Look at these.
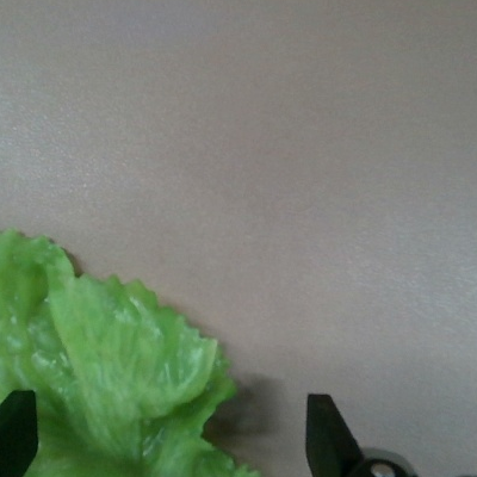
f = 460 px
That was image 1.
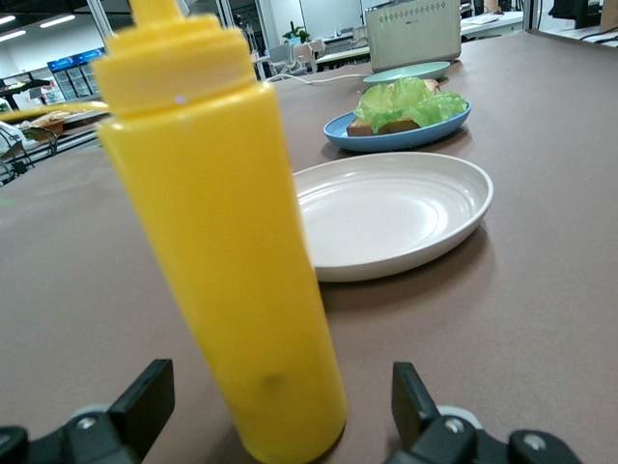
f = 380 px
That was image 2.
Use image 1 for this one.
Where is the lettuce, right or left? Left
